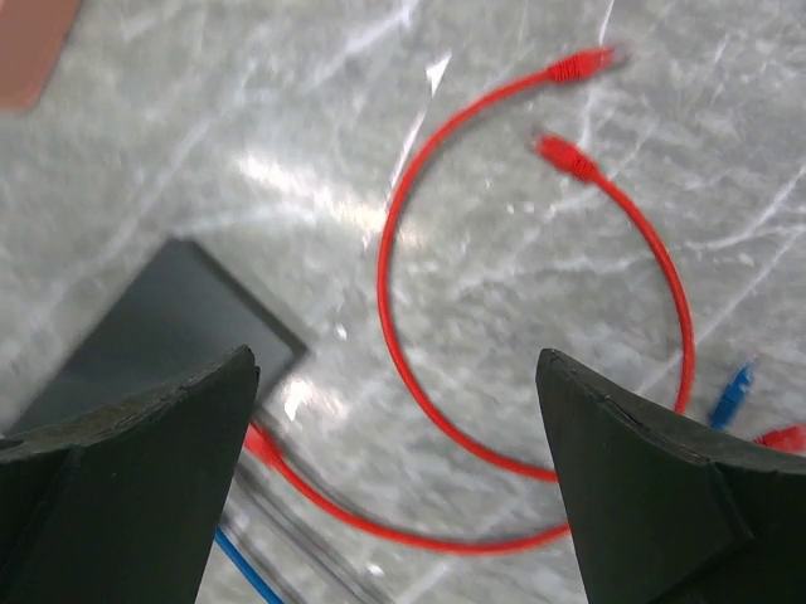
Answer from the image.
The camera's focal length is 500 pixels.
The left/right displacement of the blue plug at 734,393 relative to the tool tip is 175 mm to the right.
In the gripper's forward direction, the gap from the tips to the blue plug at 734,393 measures 48 mm.
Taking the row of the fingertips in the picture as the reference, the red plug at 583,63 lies above it.
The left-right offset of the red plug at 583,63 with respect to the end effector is 98 mm to the right.
